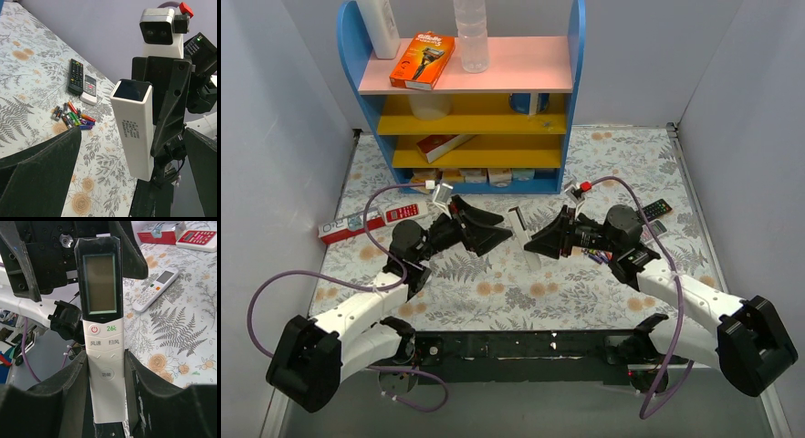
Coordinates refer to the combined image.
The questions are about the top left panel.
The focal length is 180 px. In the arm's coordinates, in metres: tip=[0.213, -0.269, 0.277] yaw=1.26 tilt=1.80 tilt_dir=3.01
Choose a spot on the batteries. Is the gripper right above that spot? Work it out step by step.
Batteries: at (72, 120)
Where the gripper would land: (132, 131)
Error right in the picture ~ -0.019 m
Error up in the picture ~ 0.253 m
Picture right, in the arm's axes = (cos(yaw), sin(yaw)) = (cos(1.26), sin(1.26)) = (0.306, 0.952)
Picture up, in the arm's axes = (-sin(yaw), cos(yaw)) = (-0.952, 0.306)
Move = error right * picture right + error up * picture up = -0.019 * (0.306, 0.952) + 0.253 * (-0.952, 0.306) = (-0.247, 0.059) m
Target = tip + move = (0.213, -0.269) + (-0.247, 0.059) = (-0.034, -0.210) m
Distance to move = sqrt((-0.247)**2 + 0.059**2) = 0.254 m
Lined up (within 0.02 m)? 0.254 >= 0.02, so no
